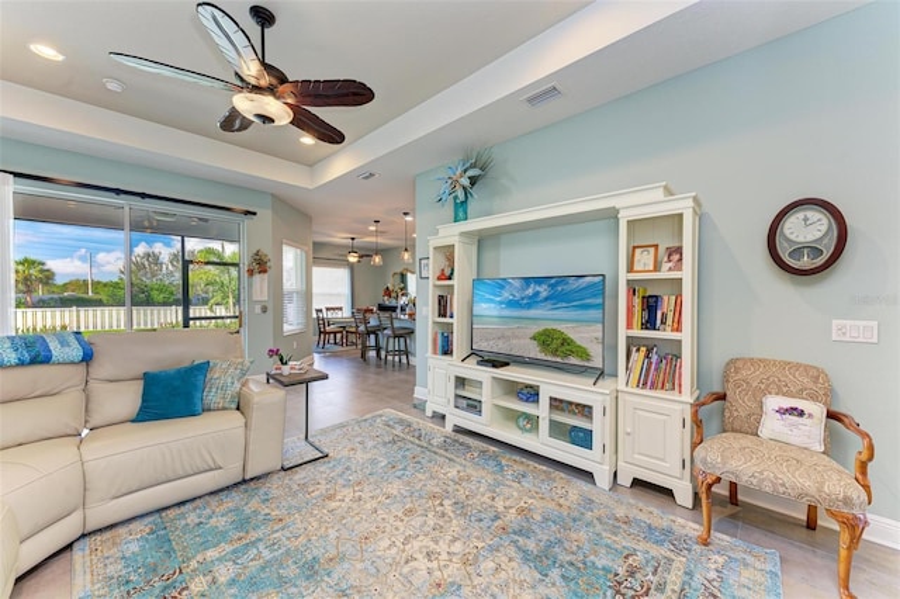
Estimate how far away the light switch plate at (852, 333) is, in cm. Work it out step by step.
Endpoints: (831, 330), (878, 332)
Real size ≈ 25.8 cm
Size in pixels = √((878 − 831)² + (332 − 330)²) = 47 px
Focal length ≈ 350 px
Depth = focal length × real size ÷ size in pixels = 350 × 25.8 ÷ 47 = 192.1 cm
